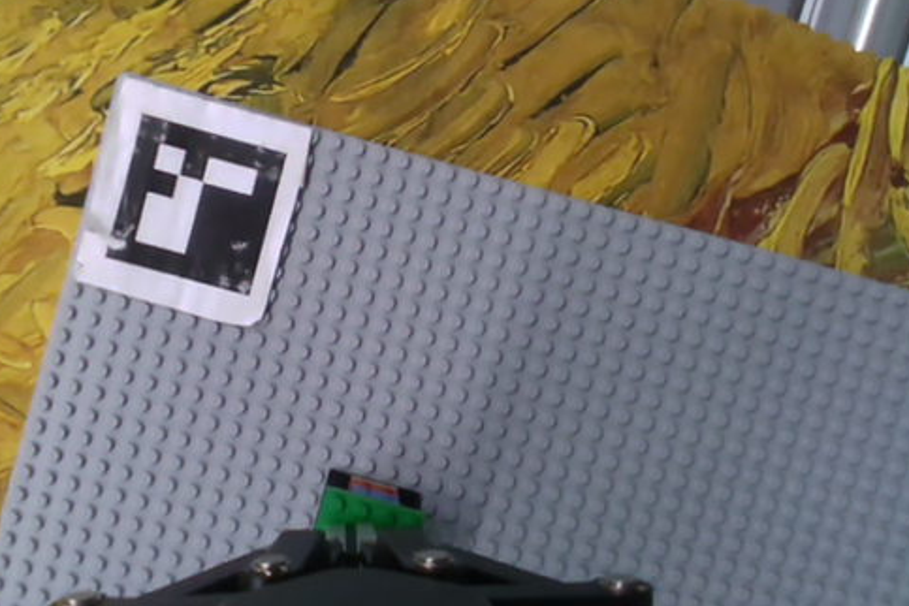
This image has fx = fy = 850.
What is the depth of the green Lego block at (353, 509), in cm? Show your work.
Real span ≈ 2.9 cm
Opposite edges: (320, 509), (411, 509)
Span in the image = 411 - 320 = 91 px
Depth = focal length · real span / span in the image = 850 · 2.9 / 91 = 27.1 cm
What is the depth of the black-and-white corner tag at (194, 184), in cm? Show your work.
Real span ≈ 7.0 cm
Opposite edges: (161, 303), (218, 102)
Span in the image = √((218 - 161)² + (303 - 102)²) = 209 px
Depth = focal length · real span / span in the image = 850 · 7.0 / 209 = 28.5 cm
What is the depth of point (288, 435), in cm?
29.1
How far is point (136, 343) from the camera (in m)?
0.29
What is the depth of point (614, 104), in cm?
28.9
